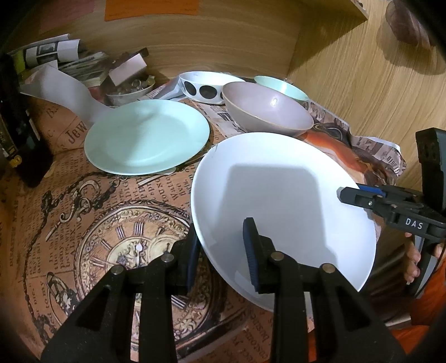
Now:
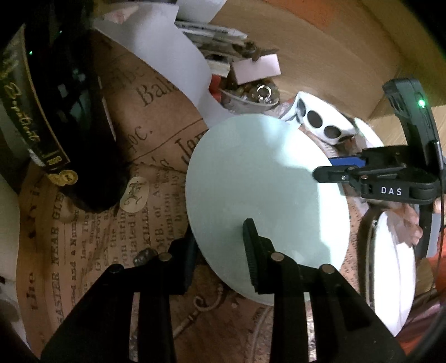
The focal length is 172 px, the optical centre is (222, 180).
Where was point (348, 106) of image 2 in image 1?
[253, 69]
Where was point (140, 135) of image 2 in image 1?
[50, 134]
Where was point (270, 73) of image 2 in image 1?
[137, 69]
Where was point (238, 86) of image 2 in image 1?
[117, 87]
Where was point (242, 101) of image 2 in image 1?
[118, 96]
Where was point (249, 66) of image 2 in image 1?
[120, 71]
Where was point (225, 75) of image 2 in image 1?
[99, 85]
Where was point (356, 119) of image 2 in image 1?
[258, 77]
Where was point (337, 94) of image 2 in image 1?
[233, 62]
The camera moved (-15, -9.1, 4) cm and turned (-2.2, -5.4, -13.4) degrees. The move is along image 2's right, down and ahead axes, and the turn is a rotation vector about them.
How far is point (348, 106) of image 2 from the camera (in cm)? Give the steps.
In image 1: (253, 69)
Lens distortion: too large to triangulate
Estimated depth ~ 34.6 cm
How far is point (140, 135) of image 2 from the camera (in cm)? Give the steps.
In image 1: (50, 134)
Lens distortion: too large to triangulate
Estimated depth ~ 13.0 cm
